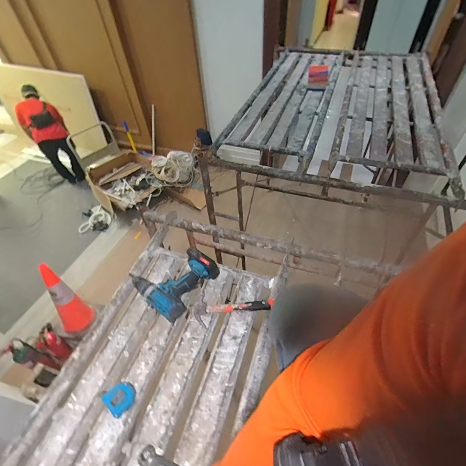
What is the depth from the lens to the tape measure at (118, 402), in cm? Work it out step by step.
Edges: (107, 408), (134, 387)
True size parallel to the image plane ≈ 8.1 cm
Apparent size = sqrt((134 - 107)^2 + (408 - 387)^2) = 34 px
Focal length ≈ 270 px
Depth = focal length * true size / apparent size = 270 * 8.1 / 34 = 64.3 cm
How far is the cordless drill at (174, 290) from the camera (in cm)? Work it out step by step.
Edges: (198, 250), (147, 304)
True size parallel to the image plane ≈ 22.6 cm
Apparent size = sqrt((198 - 147)^2 + (304 - 250)^2) = 74 px
Depth = focal length * true size / apparent size = 270 * 22.6 / 74 = 82.5 cm
